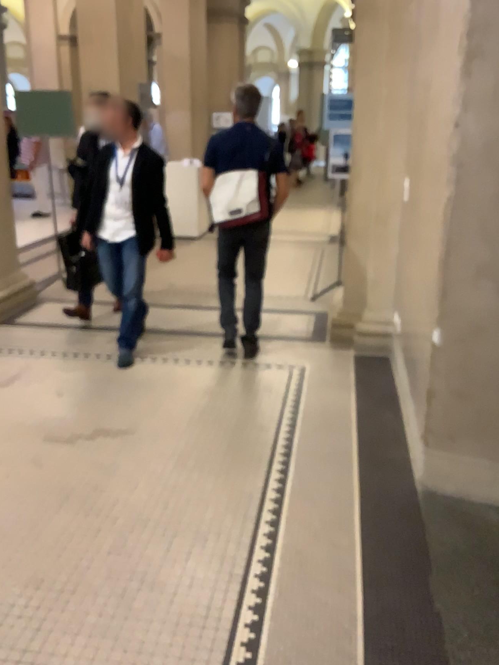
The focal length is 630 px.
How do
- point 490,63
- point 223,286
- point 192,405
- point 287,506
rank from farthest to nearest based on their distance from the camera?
1. point 223,286
2. point 192,405
3. point 287,506
4. point 490,63

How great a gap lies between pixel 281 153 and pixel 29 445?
2.36 m

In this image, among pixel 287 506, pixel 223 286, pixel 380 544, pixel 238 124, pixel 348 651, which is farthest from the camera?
pixel 223 286

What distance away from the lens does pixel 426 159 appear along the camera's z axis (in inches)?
141

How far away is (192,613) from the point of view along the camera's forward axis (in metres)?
2.09

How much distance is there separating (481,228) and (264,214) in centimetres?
192

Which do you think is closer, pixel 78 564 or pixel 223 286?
pixel 78 564

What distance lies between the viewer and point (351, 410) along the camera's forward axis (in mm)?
3573

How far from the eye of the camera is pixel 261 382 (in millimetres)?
3964

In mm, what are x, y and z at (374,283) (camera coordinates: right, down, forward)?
(900, -352, 4483)

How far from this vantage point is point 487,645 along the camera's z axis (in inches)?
77.8

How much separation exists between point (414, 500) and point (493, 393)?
1.90 feet

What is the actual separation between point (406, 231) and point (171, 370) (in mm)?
1756

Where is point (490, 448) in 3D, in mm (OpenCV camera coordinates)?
(1019, 492, 2640)

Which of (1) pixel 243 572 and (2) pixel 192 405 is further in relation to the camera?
(2) pixel 192 405

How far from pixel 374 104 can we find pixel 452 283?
84.9 inches

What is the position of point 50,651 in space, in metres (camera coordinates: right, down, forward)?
(-0.61, 0.98, 1.95)

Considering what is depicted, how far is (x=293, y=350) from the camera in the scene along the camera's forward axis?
14.8 ft

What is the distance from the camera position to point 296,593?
7.15ft

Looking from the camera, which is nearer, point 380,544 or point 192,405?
point 380,544

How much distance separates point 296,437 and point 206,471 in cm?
57

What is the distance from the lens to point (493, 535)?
2459 millimetres

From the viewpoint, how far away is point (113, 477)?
289 centimetres
